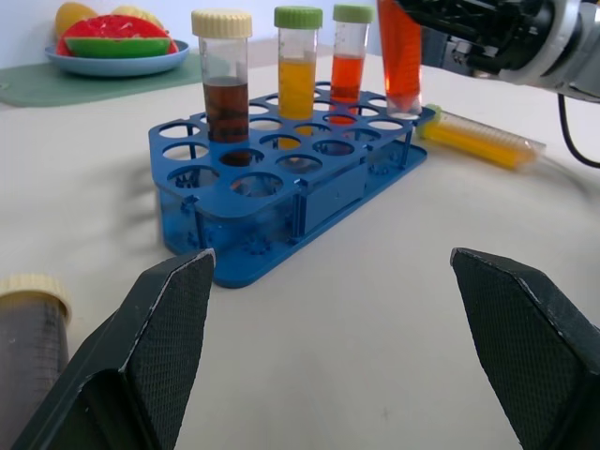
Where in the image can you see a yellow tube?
(295, 75)
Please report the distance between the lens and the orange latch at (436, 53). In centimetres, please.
I don't see the orange latch anywhere in the frame.
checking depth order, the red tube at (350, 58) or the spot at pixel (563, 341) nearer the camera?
The spot at pixel (563, 341)
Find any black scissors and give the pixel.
This photo doesn't show any black scissors.
